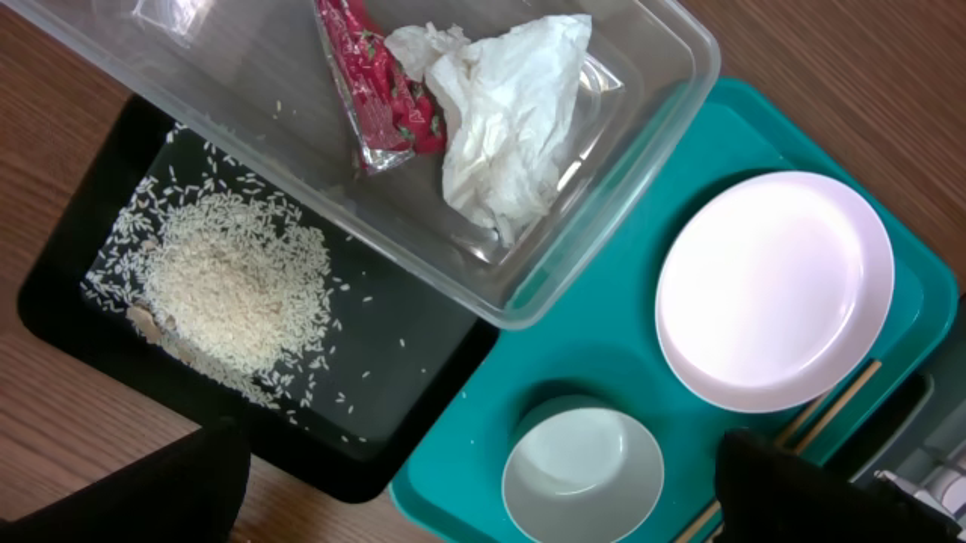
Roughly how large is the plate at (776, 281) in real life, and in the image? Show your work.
Actual size ≈ 18.8 cm
Opposite edges: (775, 174), (775, 409)
Size in pixels = 409 − 174 = 235 px
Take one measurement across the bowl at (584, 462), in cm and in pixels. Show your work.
Actual size ≈ 11.9 cm
Opposite edges: (504, 469), (663, 469)
Size in pixels = 663 − 504 = 159 px
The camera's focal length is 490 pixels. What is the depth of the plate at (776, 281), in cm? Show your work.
Depth = focal length × actual size / size in pixels = 490 × 18.8 / 235 = 39.2 cm
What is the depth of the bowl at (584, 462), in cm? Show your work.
Depth = focal length × actual size / size in pixels = 490 × 11.9 / 159 = 36.7 cm
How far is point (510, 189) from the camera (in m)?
0.32
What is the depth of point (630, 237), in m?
0.37
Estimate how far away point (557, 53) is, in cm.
29.2
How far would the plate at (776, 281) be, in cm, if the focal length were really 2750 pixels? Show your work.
Depth = focal length × actual size / size in pixels = 2750 × 18.8 / 235 = 220.0 cm
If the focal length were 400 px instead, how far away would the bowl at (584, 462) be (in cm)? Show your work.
Depth = focal length × actual size / size in pixels = 400 × 11.9 / 159 = 29.9 cm
